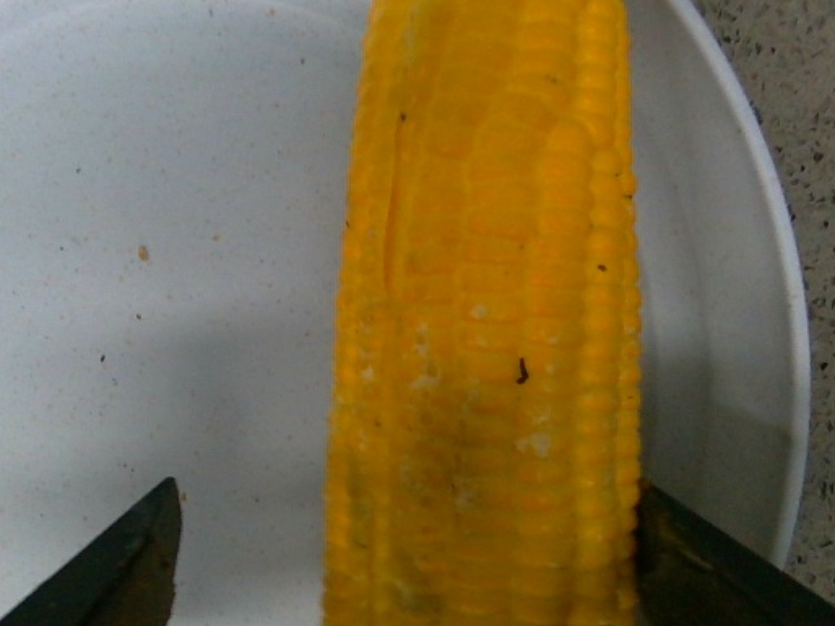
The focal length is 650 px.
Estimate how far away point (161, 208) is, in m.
0.130
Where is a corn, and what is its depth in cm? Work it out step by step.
Position in the image: (478, 602)
Endpoints: (337, 339), (637, 344)
Apparent span = √((637 − 337)² + (344 − 339)²) = 300 px
Actual span ≈ 4.3 cm
Depth = focal length × actual span / apparent span = 650 × 4.3 / 300 = 9.3 cm
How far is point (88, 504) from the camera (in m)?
0.133
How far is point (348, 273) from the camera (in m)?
0.099
